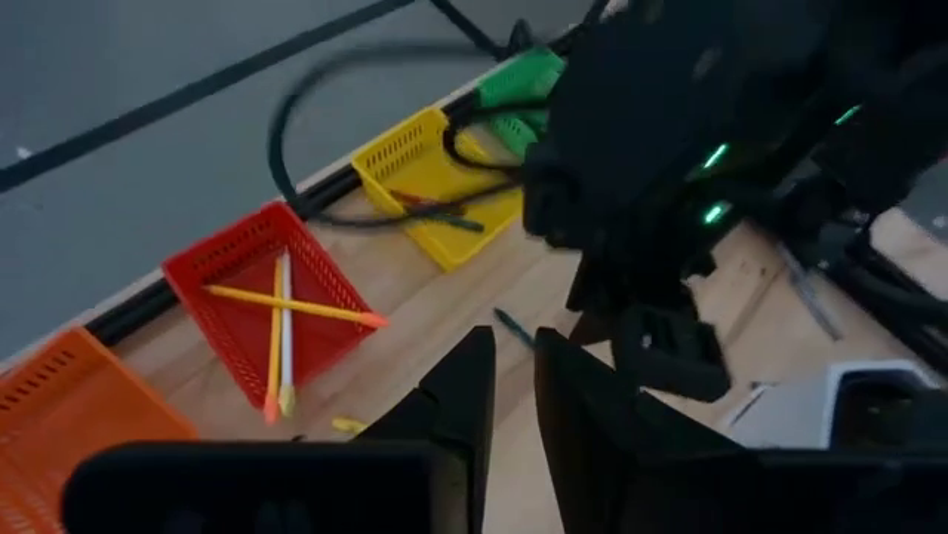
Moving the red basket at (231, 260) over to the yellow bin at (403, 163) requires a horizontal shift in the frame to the right.
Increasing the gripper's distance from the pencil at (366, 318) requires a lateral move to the right.
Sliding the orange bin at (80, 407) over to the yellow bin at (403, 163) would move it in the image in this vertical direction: up.
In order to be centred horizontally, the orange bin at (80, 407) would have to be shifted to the right.
